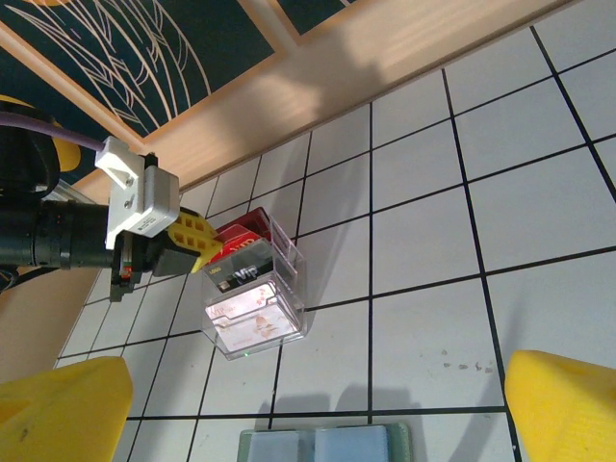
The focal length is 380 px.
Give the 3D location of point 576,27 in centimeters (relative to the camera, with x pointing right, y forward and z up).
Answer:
(27.4, 38.5, 21.2)

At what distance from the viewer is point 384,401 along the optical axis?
0.964 feet

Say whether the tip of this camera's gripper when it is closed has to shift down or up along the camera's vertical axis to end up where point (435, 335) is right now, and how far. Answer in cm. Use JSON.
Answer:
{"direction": "down", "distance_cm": 4.5}

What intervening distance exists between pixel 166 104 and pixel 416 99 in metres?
0.397

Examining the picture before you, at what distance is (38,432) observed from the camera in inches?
2.51

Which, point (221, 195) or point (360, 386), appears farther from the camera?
point (221, 195)

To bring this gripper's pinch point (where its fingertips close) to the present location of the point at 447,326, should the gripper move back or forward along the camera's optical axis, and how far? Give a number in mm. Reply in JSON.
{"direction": "forward", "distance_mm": 204}

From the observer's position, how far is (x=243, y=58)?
21.22 inches

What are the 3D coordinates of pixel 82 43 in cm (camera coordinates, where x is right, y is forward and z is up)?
(-32.9, 55.0, 27.9)

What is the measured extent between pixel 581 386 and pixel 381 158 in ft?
1.312

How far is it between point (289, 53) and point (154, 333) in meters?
0.432

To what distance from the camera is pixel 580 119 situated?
326mm

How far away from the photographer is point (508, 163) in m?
0.344

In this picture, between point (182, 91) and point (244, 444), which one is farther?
point (182, 91)

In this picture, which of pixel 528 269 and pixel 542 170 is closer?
pixel 528 269

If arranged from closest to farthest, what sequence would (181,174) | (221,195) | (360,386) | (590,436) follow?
(590,436) < (360,386) < (221,195) < (181,174)

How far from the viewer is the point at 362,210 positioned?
42.1 centimetres

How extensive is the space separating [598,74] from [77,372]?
44.1 centimetres

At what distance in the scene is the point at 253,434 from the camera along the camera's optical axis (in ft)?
1.099

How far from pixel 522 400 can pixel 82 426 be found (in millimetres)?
94

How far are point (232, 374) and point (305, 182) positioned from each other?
0.257m

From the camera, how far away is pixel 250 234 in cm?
38.2

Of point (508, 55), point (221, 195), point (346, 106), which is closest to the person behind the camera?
point (508, 55)

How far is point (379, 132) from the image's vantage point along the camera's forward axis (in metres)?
0.479

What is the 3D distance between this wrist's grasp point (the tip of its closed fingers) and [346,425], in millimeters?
241

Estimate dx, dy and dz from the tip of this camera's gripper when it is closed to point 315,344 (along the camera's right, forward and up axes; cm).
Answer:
(0.5, 26.8, -6.9)

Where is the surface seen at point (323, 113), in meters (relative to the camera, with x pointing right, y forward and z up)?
(0.025, 0.593, 0.190)
